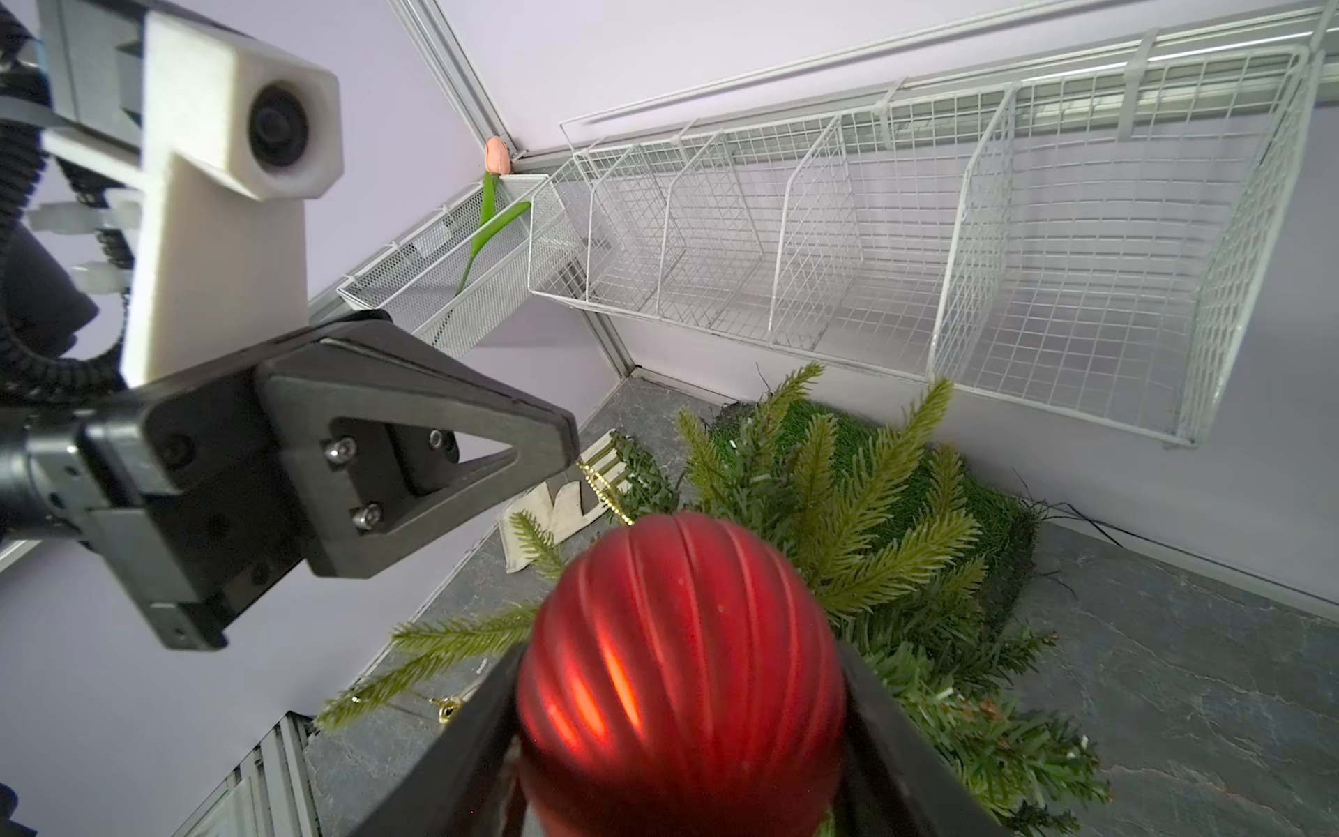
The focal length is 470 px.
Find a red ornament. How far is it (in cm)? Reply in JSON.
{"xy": [681, 692], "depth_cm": 6.4}
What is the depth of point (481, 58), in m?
0.601
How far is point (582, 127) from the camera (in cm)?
54.9
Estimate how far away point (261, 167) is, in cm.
11.3
